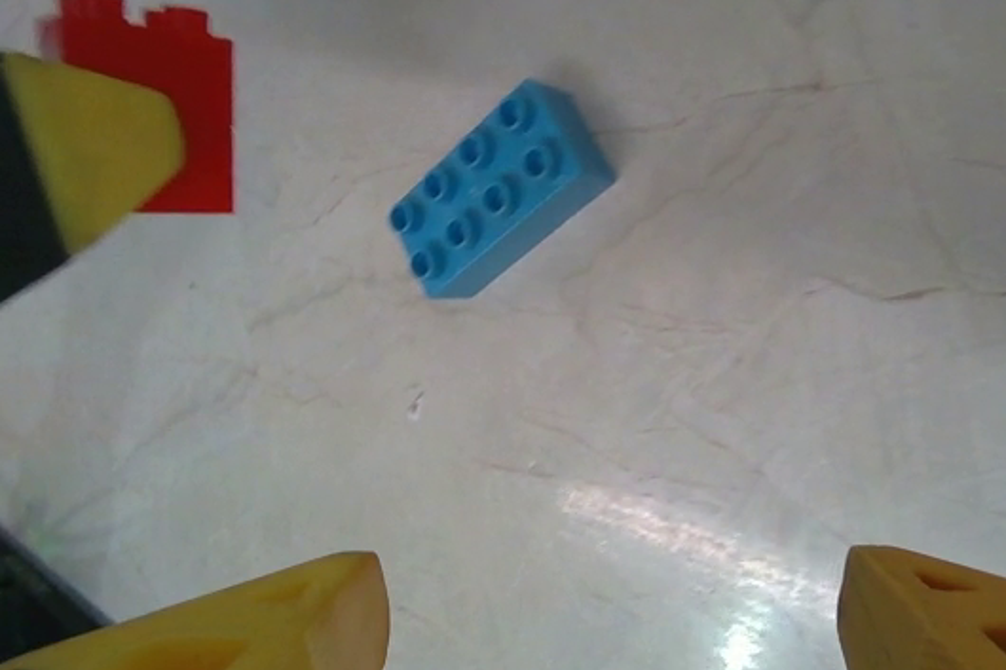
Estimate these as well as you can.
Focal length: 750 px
Query: Would you be wrong to say the red lego seen at (171, 55) is in neither the centre nor the right of the picture?
Result: no
Query: Coming at the blue brick seen at (528, 166) from the side opposite the red lego seen at (171, 55): is that the right or left in the camera image?
Result: right
